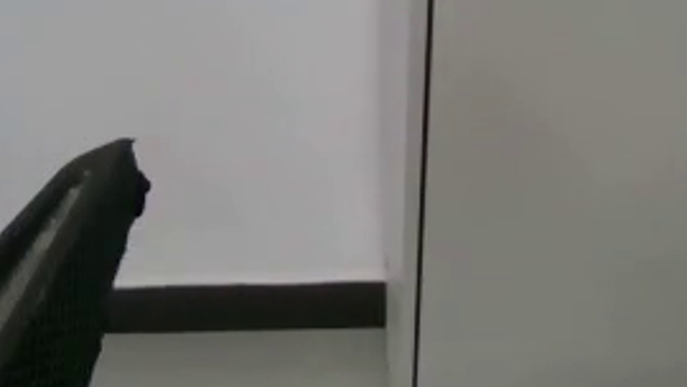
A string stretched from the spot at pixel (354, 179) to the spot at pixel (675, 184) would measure 413 mm.
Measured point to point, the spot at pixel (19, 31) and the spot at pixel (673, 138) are 605 mm apart.
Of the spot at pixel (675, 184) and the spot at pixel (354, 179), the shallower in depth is the spot at pixel (675, 184).
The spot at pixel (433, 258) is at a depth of 590 mm.
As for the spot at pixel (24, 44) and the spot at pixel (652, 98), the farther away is the spot at pixel (24, 44).
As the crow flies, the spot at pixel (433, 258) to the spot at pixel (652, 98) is 187 mm.
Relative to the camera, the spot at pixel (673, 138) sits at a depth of 533 mm.
